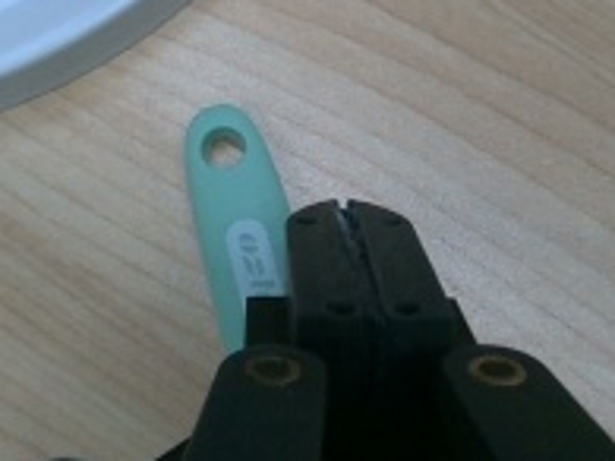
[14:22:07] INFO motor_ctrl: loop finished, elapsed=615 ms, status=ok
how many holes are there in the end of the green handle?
just one
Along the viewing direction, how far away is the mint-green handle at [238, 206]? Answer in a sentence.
The camera is 11.9 cm from the mint-green handle at [238, 206].
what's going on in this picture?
a black gripper is held over a wood-grain surface, next to a green handle with a hole in its end and the edge of something pale.
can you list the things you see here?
a green handle, a black gripper, a pale curved edge, a wood-grain surface
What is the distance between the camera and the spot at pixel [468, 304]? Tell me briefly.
Depth: 12.4 cm.
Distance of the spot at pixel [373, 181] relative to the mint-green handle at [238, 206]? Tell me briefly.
Approximately 2.6 cm.
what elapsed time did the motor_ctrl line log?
it logged an elapsed time of 615 ms.
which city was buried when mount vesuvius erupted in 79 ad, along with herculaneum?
pompeii was buried in that eruption too.
